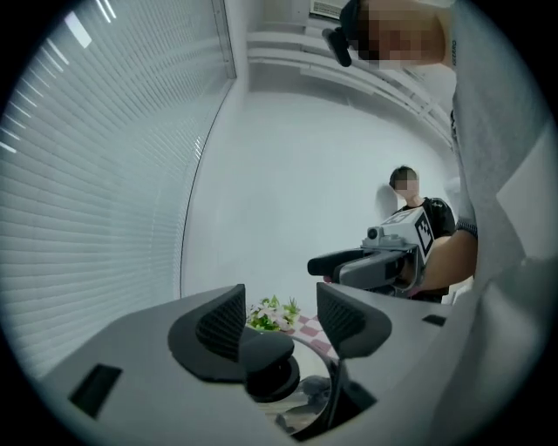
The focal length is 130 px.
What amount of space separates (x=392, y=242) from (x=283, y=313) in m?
0.454

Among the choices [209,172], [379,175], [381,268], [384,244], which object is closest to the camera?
[381,268]

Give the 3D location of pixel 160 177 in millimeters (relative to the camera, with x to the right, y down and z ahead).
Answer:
(-417, -150, 353)

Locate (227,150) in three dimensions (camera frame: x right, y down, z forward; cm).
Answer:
(-38.5, -51.8, 86.7)

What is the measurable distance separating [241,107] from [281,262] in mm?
1314

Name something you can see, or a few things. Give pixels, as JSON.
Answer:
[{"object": "knob", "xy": [267, 357]}, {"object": "glass lid", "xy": [305, 409]}]

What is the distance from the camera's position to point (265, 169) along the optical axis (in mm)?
871

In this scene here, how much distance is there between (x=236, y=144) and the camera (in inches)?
34.69

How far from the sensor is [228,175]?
849 mm

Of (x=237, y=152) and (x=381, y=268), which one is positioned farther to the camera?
(x=237, y=152)

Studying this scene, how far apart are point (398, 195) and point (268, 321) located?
135.4 cm

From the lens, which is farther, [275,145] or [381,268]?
[275,145]

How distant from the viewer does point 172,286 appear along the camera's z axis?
43.7 centimetres

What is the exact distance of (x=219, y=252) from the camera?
78.9 centimetres

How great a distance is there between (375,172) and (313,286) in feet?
3.404

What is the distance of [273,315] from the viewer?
406 millimetres

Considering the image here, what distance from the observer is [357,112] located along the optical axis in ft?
3.352

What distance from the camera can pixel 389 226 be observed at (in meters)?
0.169
